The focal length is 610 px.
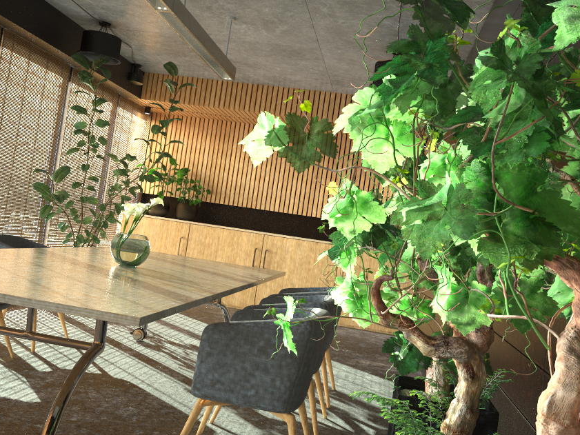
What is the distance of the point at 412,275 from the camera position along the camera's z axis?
171 cm

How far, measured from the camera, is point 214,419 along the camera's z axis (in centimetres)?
414

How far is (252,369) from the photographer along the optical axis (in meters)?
3.20

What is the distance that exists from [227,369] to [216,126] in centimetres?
776

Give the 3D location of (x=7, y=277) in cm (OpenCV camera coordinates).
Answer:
(-144, 31, 311)

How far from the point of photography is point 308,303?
4.10 m

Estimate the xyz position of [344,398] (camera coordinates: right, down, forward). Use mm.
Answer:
(469, 1560, 5270)

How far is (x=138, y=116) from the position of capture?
10182mm

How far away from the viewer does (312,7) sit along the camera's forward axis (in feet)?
19.1

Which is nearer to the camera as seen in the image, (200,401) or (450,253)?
(450,253)

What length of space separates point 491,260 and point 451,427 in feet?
2.68

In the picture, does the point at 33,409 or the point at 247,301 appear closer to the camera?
the point at 33,409

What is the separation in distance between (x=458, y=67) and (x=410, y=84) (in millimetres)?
83

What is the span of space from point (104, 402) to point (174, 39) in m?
4.80

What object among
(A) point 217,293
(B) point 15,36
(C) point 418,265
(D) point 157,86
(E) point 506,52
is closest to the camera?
(E) point 506,52

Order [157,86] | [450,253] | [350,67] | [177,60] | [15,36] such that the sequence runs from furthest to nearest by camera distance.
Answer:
[157,86] → [177,60] → [350,67] → [15,36] → [450,253]

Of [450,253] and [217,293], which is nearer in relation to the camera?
[450,253]

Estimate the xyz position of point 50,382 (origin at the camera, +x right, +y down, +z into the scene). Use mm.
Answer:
(-1778, 1221, 4529)

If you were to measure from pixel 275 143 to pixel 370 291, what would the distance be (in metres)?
0.83

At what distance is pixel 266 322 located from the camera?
10.5 ft

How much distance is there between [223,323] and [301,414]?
0.87m

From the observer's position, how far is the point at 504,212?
76cm

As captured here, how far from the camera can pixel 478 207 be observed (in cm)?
81
